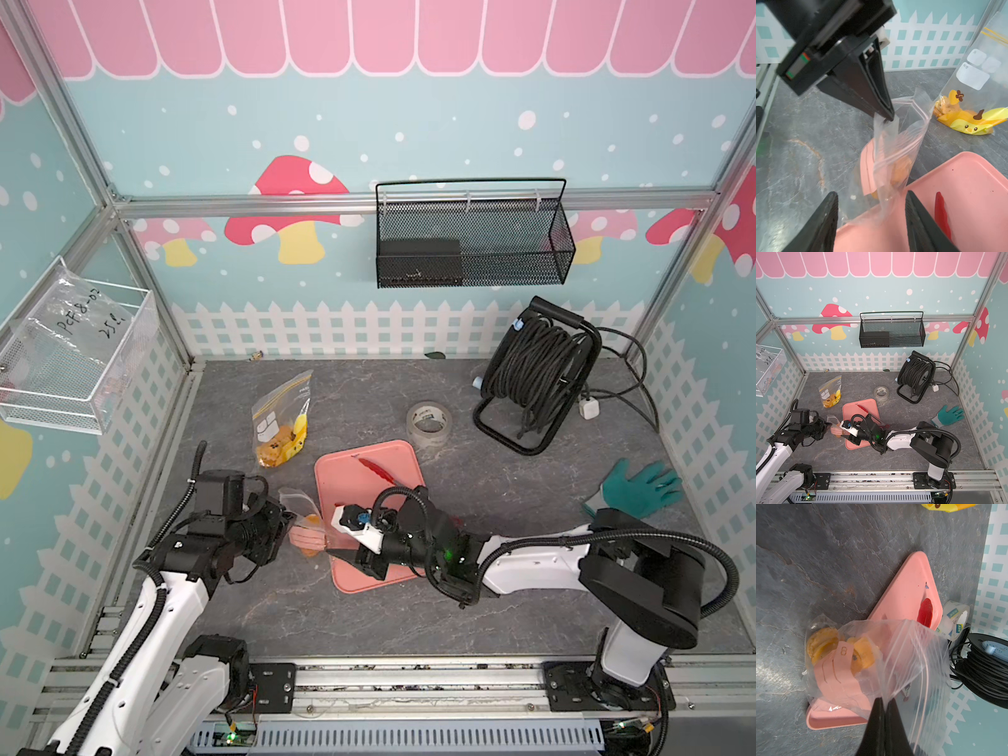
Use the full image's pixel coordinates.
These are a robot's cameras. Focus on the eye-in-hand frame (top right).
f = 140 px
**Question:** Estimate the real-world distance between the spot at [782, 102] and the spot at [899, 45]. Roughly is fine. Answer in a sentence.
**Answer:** From the spot at [782, 102] to the spot at [899, 45] it is 42 cm.

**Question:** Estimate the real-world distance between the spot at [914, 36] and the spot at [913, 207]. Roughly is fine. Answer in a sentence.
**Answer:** From the spot at [914, 36] to the spot at [913, 207] it is 56 cm.

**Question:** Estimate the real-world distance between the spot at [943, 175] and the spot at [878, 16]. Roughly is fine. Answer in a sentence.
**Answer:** From the spot at [943, 175] to the spot at [878, 16] it is 24 cm.

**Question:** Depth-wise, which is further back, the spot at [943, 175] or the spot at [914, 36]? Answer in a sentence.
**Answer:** Of the spot at [943, 175] and the spot at [914, 36], the more distant from the viewpoint is the spot at [914, 36].

